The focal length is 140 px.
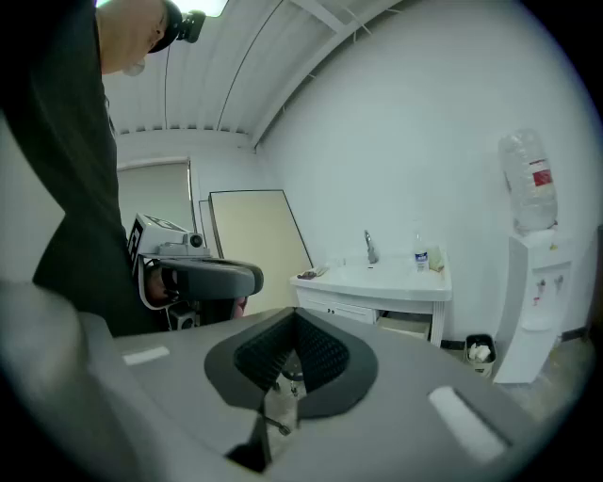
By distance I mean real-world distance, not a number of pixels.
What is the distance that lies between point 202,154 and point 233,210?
1203mm

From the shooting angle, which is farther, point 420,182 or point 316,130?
point 316,130

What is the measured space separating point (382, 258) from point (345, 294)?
0.48 m

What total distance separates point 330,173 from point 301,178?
0.40 meters

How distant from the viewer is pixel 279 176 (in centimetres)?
186.2

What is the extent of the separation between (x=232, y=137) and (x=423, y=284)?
2843 mm

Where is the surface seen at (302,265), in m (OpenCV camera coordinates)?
(0.034, 0.334, 1.644)

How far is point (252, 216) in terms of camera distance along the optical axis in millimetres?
1521

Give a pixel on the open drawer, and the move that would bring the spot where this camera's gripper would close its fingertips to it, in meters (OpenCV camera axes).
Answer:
[411, 324], offset (0.549, 0.371, 0.418)

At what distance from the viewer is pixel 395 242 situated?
3.071 ft

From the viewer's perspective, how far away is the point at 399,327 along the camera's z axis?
569 millimetres

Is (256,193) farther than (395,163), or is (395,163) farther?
(256,193)

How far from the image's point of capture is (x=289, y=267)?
1554 mm

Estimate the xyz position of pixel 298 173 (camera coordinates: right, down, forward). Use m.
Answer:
(-0.021, -0.750, 1.584)

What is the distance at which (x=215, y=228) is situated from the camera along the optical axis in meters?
1.31

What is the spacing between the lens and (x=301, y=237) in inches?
69.47

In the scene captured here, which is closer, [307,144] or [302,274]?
[302,274]

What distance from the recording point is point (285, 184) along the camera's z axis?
70.52 inches
